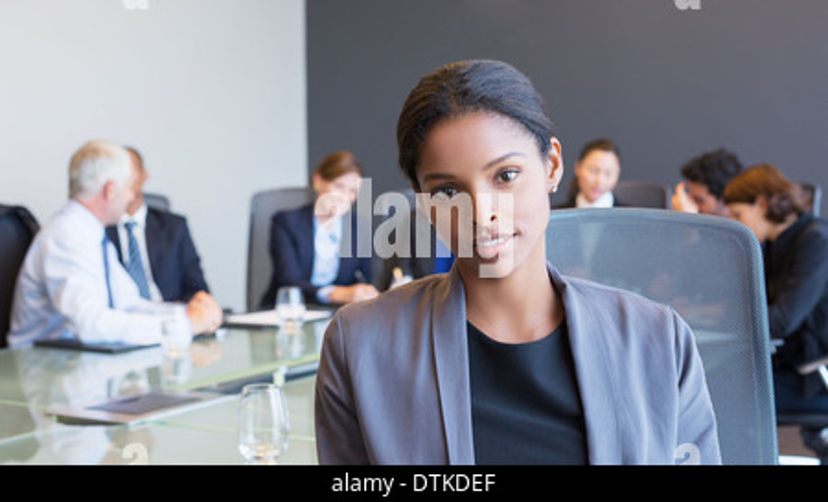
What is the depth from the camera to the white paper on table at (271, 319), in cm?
309.3
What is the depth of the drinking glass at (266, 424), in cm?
143.2
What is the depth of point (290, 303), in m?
2.887
